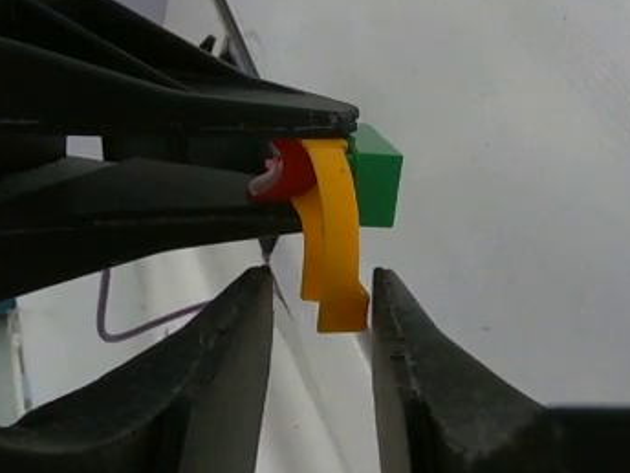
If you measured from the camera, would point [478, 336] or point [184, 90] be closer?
Point [184, 90] sits closer.
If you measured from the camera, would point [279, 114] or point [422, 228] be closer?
Point [279, 114] sits closer.
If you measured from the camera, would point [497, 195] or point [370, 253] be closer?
Point [497, 195] sits closer.
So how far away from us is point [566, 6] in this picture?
Approximately 29.6cm.
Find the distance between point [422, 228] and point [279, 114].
The distance is about 28.0cm.
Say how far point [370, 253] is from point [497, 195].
It comes to 14.0cm.
